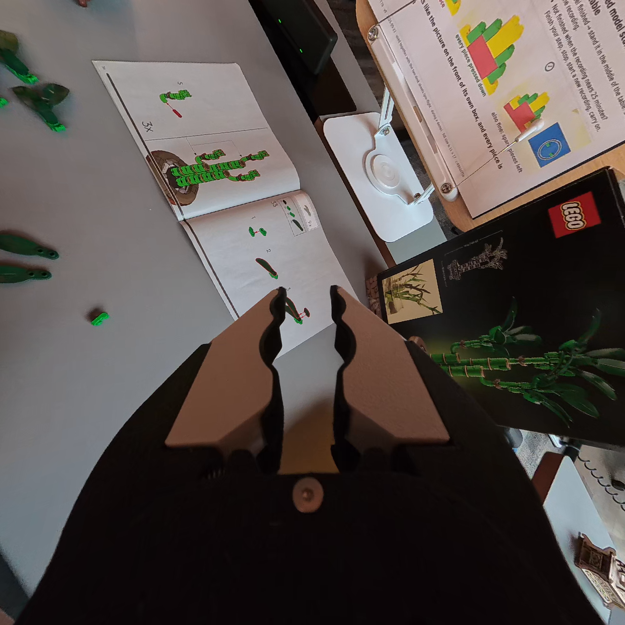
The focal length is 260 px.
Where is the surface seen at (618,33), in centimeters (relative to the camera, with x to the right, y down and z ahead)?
(25.1, -22.8, 21.4)

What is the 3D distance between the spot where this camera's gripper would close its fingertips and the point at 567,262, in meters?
0.20

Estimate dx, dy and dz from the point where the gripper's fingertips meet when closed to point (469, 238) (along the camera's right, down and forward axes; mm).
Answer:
(160, -61, 110)

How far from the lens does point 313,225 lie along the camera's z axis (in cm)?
37.6

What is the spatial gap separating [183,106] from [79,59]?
10.3cm

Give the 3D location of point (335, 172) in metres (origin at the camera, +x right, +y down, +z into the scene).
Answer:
(0.037, -0.225, 0.420)

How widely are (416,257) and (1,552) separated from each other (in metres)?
0.46

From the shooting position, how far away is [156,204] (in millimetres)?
292

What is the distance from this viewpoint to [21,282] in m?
0.23

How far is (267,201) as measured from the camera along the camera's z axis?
349 millimetres

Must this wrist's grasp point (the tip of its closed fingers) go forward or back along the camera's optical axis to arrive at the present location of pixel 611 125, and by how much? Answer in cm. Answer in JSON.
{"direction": "forward", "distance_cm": 7.9}

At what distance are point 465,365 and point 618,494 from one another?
3.07 m

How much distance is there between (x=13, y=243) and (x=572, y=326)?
46.5cm

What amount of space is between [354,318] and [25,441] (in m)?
0.29

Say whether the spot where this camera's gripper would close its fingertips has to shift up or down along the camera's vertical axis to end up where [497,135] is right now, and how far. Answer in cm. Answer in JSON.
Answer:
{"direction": "up", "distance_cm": 17.3}

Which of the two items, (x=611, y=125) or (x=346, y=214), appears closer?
(x=611, y=125)

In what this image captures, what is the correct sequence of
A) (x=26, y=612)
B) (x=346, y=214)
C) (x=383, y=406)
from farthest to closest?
(x=346, y=214) > (x=383, y=406) > (x=26, y=612)

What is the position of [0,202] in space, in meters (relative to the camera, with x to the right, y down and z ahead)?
(-0.278, -0.098, 0.234)

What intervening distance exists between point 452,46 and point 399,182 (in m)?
0.21

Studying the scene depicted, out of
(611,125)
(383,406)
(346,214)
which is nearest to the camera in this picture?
(383,406)

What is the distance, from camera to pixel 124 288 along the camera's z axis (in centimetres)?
26.4

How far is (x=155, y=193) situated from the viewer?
29.3 cm

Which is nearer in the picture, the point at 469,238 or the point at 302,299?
the point at 469,238

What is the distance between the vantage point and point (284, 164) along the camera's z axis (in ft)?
1.20

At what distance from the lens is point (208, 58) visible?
0.35 meters

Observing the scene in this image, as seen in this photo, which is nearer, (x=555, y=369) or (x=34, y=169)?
(x=555, y=369)

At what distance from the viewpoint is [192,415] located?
0.07 m
